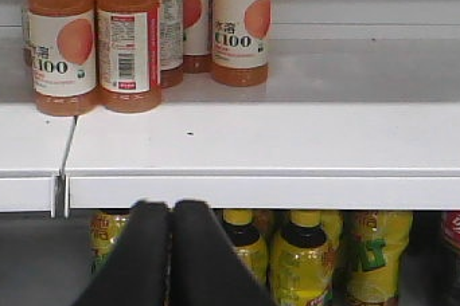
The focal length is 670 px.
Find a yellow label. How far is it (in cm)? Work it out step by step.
Pixel: (379, 231)
Opposite edges: (347, 265), (399, 267)
Size in pixels = √((399 − 347)² + (267 − 265)²) = 52 px
True size ≈ 6.0 cm
Distance = focal length × true size / size in pixels = 670 × 6.0 / 52 = 77.3 cm
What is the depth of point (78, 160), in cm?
59.0
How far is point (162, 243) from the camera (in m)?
0.10
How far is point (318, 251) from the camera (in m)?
0.69
